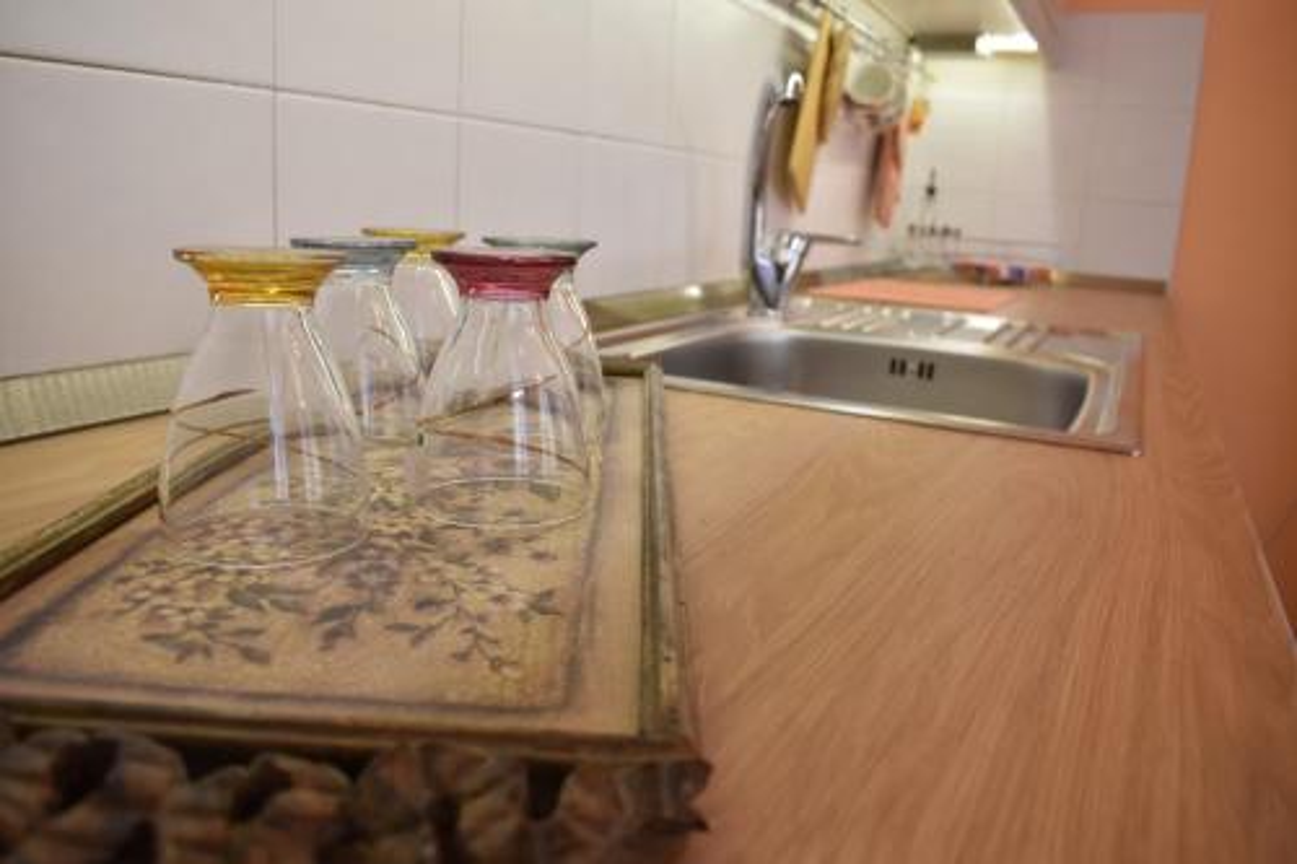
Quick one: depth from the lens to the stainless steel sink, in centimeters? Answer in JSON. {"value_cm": 118.3}
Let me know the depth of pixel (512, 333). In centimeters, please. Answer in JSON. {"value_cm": 65.4}
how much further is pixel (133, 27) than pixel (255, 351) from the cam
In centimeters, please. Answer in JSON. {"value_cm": 10.3}
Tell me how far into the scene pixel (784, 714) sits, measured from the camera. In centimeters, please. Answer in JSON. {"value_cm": 57.5}
